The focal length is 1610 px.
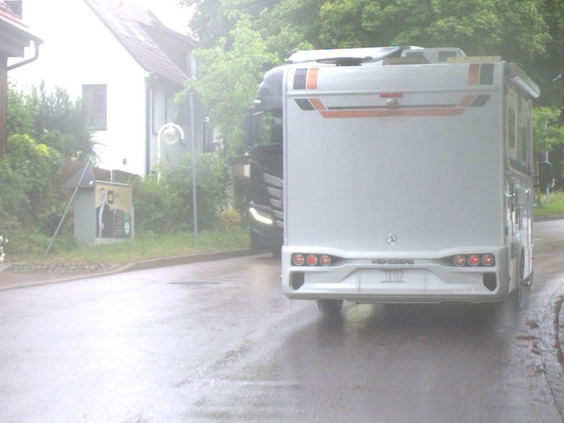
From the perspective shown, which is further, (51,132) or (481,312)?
(51,132)

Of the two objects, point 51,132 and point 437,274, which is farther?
point 51,132

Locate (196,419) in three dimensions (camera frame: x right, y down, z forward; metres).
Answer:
(-0.54, 1.32, 10.22)

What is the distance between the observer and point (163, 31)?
186 ft

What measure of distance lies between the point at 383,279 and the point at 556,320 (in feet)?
8.29

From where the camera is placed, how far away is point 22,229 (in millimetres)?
31580

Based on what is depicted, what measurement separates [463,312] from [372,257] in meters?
1.01

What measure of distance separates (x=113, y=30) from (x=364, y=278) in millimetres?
33427

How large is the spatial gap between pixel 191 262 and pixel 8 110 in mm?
9317

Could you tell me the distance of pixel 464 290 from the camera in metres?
15.3

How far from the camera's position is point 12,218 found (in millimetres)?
31553

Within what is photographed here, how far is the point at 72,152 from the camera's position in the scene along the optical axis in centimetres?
3926

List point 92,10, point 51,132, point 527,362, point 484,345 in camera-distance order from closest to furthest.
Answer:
point 527,362 → point 484,345 → point 51,132 → point 92,10

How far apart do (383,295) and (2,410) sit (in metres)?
5.62

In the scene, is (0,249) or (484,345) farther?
(0,249)

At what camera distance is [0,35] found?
110 feet

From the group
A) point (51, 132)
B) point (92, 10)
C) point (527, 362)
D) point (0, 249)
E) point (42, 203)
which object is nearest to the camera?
point (527, 362)

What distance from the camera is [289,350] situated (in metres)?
14.1

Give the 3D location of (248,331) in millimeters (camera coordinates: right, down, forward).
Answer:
(-334, 1186, 15957)

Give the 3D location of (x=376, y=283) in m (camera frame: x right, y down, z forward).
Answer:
(0.91, 0.69, 15.44)

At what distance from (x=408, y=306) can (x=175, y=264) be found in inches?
470

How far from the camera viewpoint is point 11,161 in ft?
113

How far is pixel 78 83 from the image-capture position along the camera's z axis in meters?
47.9
